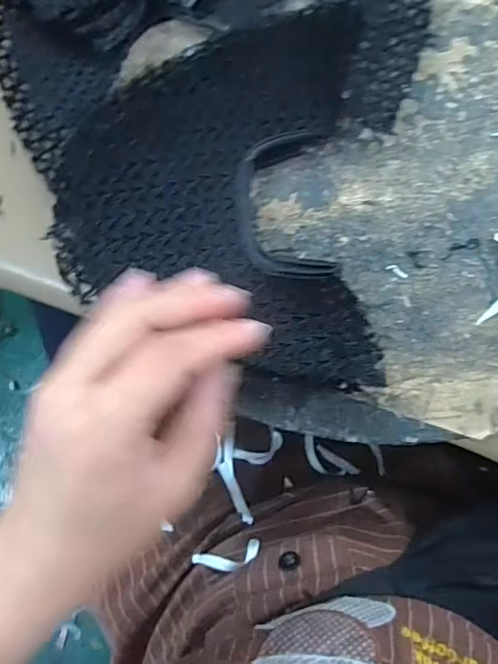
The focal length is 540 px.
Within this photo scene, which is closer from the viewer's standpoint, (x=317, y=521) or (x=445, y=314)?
(x=445, y=314)

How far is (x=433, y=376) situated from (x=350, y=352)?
2.20 inches

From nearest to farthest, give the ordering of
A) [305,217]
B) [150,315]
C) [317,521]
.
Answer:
[150,315], [305,217], [317,521]

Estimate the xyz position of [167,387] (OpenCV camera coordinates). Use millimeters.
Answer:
(-30, 21, 200)

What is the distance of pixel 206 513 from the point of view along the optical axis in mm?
441

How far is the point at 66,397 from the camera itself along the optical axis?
199mm

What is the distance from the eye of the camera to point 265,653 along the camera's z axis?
0.954ft

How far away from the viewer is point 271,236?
325mm

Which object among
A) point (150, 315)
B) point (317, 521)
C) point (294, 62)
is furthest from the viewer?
point (317, 521)

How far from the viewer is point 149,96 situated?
292 millimetres

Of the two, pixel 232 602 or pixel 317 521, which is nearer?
pixel 232 602

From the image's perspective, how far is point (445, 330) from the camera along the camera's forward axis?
1.011ft

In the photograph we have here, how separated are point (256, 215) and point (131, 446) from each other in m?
0.175

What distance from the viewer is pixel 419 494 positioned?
413mm

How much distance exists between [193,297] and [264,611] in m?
0.220

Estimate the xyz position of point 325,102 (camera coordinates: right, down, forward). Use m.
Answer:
(0.043, -0.128, 0.305)

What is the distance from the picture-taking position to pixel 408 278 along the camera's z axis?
313 mm

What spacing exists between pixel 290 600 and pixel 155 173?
269 mm

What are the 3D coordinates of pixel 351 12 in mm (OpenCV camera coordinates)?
(52, -160, 275)

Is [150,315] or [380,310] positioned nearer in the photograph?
[150,315]

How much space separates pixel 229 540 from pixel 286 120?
0.980 feet

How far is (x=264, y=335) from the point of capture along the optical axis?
21.9 centimetres

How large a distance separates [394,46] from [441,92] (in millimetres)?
38
